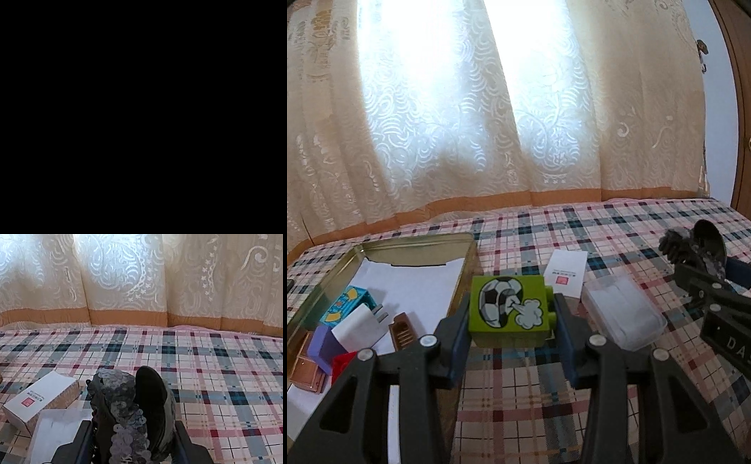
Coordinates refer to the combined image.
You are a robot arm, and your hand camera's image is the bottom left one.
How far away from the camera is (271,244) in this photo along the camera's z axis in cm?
30.7

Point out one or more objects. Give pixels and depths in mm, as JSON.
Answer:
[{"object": "dark sequined hair clip", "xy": [128, 431], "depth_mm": 101}]

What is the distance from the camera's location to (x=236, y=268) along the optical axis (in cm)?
34.4

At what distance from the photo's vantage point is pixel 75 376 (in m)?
0.27

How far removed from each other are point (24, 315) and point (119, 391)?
1.302 ft

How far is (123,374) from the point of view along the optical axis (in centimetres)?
12.6

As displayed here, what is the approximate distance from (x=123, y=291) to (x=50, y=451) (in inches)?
11.75

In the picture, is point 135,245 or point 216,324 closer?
point 135,245

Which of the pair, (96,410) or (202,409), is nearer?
(96,410)

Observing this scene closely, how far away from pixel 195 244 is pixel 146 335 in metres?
0.18

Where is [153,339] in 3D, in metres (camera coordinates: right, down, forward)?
(0.020, -0.016, 0.367)

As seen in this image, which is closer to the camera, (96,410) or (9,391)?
(96,410)

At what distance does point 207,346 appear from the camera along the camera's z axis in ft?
1.15

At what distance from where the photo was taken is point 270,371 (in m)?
0.29

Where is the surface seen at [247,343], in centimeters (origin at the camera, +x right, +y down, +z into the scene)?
(19.1, -1.4, 36.5)

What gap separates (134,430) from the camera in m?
0.10

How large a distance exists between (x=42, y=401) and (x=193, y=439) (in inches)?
5.81

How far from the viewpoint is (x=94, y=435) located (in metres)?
0.10
